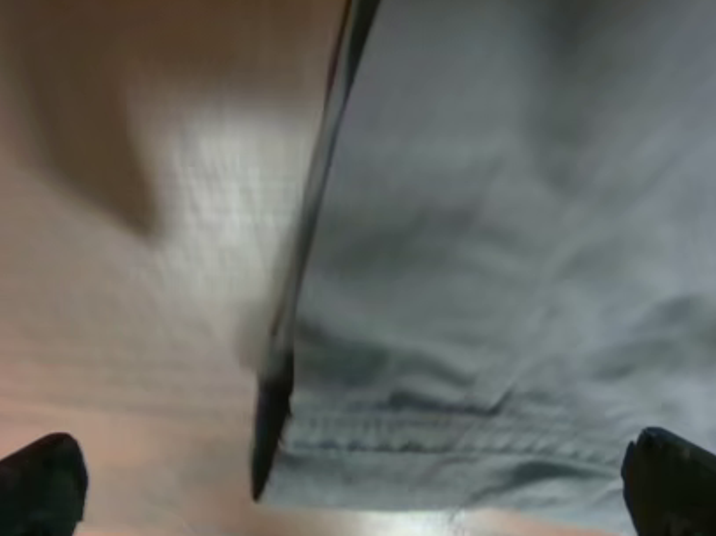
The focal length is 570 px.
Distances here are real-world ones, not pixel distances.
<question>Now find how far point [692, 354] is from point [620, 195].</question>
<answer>0.060 metres</answer>
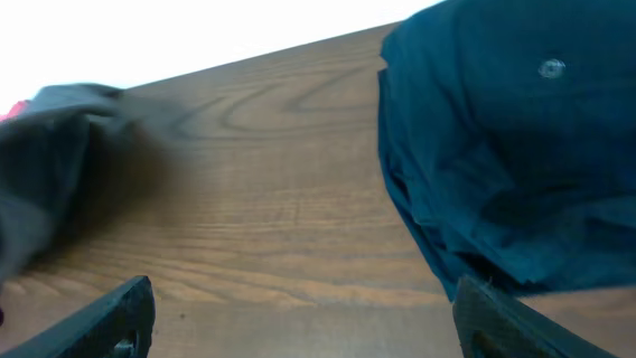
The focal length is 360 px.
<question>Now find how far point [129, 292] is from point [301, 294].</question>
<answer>0.301 metres</answer>
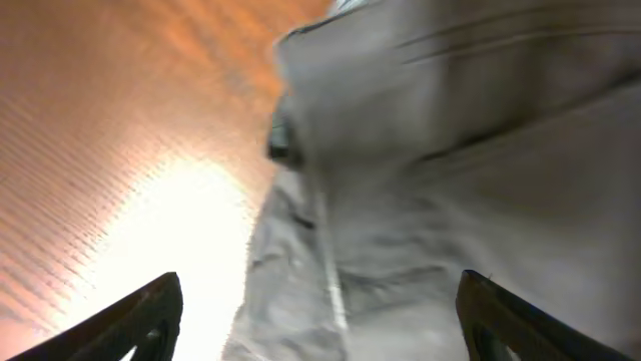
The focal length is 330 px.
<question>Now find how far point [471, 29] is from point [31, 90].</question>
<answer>0.243 metres</answer>
